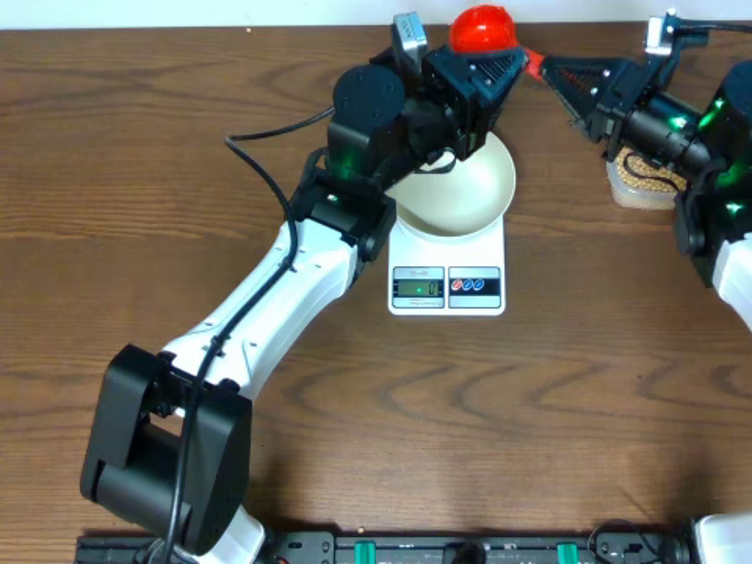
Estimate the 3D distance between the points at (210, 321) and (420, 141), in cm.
25.2
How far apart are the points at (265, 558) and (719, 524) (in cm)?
42.7
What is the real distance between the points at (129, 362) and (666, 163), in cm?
48.8
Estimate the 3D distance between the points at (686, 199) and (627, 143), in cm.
8.2
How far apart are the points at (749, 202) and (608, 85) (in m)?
0.17
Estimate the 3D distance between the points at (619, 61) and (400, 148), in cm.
22.9
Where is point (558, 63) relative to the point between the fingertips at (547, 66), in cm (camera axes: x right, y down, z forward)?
0.9, -0.1, -0.8
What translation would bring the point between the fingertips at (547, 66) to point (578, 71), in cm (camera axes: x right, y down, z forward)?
2.7, 0.8, -1.2
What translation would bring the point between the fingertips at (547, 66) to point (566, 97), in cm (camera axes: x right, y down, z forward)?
1.4, 3.5, -1.8
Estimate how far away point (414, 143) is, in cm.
62.4
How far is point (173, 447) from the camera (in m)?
0.48
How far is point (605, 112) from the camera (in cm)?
62.2
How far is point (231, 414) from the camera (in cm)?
42.9
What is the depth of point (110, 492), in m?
0.46
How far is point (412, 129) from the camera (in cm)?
62.3
